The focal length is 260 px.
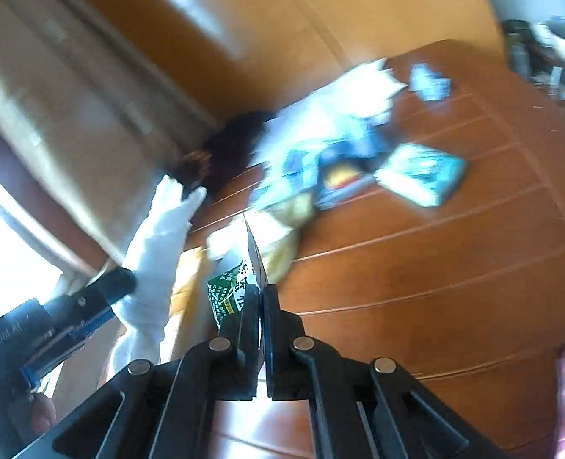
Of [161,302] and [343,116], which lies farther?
[343,116]

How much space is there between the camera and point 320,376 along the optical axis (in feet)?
0.211

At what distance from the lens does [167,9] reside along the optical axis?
1.401 feet

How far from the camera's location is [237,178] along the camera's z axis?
0.532 metres

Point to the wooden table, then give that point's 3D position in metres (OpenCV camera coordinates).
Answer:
(431,298), at (0.113, 0.052, 0.167)

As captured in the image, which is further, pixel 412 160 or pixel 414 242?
pixel 412 160

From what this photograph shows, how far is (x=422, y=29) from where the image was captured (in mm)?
395

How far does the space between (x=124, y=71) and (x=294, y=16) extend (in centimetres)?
43.8

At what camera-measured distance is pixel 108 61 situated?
1.389 ft

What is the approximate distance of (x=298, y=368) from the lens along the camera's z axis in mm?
73

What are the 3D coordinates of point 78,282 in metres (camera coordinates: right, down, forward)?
(-0.465, 0.127, 0.452)

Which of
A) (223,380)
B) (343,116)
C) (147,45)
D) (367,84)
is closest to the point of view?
(223,380)

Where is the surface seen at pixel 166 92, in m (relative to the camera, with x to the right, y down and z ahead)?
(-0.317, -0.385, 0.600)

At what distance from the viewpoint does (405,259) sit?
201mm

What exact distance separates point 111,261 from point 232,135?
0.426 metres

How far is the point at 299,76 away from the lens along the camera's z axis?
0.565 meters

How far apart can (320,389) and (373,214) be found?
0.721 ft

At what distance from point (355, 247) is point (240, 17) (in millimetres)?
574
